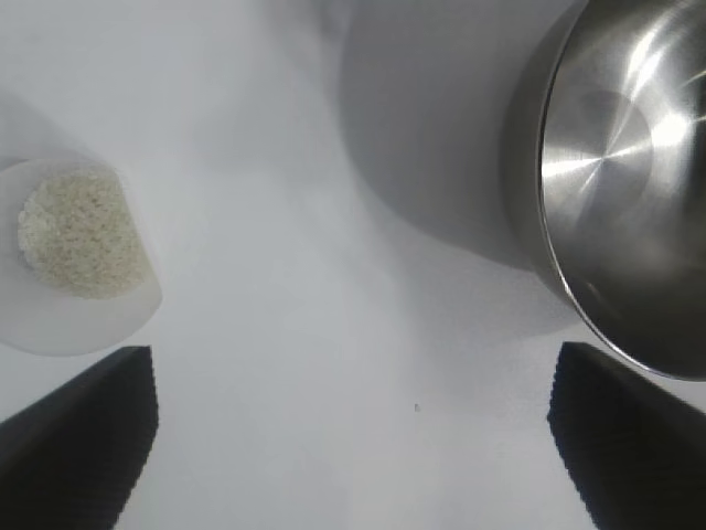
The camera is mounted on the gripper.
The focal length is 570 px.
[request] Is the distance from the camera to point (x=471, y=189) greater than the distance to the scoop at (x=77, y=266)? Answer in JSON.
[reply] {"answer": true}
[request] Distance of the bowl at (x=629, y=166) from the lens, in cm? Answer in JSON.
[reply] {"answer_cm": 33.8}
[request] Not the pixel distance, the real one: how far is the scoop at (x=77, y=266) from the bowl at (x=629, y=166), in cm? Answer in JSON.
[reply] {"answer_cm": 30.5}
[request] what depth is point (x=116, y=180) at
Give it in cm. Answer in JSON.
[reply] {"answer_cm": 26.7}
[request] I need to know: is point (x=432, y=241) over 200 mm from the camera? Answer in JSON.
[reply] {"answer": true}
